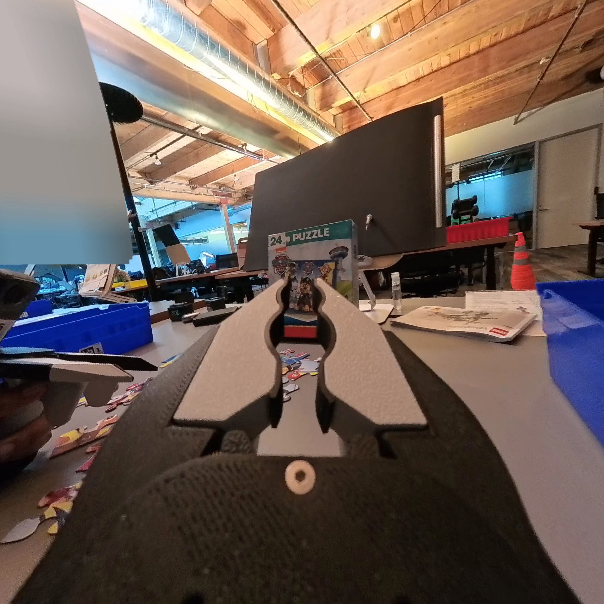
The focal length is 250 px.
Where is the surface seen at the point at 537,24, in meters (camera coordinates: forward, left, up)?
(3.602, -3.347, 3.946)

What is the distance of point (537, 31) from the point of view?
3.63 metres

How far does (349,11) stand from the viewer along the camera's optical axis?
263.8 centimetres

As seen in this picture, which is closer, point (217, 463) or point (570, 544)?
point (217, 463)

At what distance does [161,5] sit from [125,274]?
13.131 feet

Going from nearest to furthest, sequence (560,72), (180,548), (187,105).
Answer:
(180,548)
(187,105)
(560,72)

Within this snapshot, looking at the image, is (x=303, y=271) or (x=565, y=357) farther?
(x=303, y=271)

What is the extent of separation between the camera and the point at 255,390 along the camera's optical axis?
0.07 meters

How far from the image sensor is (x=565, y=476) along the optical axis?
0.558ft

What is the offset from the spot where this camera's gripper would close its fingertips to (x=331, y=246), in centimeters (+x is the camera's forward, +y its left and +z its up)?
(31.2, -5.4, 8.7)

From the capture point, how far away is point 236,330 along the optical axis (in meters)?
0.09

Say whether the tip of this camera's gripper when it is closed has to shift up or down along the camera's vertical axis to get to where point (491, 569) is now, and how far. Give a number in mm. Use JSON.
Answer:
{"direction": "down", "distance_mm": 56}

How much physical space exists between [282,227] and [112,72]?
2.88 m

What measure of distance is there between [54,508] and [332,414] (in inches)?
11.19

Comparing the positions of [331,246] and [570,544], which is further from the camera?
[331,246]

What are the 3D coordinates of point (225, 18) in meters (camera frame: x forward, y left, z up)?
(2.775, 0.839, 3.103)

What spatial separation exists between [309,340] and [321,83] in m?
5.09

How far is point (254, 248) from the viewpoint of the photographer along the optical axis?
655mm

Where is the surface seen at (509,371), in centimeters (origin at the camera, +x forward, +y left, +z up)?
(29.5, -24.1, -8.1)

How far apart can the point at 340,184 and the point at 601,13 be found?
19.421 ft

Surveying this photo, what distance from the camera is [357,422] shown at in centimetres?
6.7

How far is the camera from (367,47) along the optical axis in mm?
3522

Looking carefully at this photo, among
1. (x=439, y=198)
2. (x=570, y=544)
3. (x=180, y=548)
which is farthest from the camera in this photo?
(x=439, y=198)

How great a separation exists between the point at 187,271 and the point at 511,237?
3143 mm

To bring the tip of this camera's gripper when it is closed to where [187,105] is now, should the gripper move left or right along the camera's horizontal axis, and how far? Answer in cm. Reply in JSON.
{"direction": "left", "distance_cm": 124.4}

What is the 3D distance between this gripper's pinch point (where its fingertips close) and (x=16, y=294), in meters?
0.32

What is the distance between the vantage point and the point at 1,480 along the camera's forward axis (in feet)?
0.81
